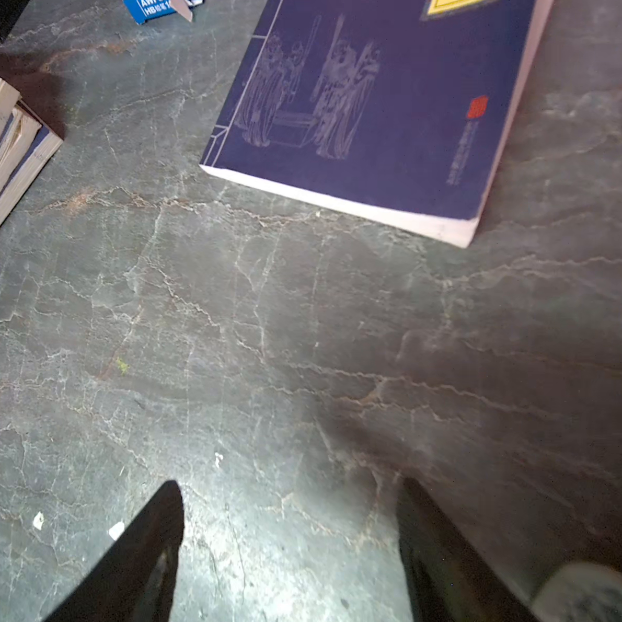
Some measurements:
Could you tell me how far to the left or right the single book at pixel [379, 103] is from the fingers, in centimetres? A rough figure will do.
4 centimetres right

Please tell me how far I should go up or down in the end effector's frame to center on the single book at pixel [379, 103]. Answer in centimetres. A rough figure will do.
9 centimetres up

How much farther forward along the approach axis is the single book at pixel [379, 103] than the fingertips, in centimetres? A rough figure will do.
11 centimetres

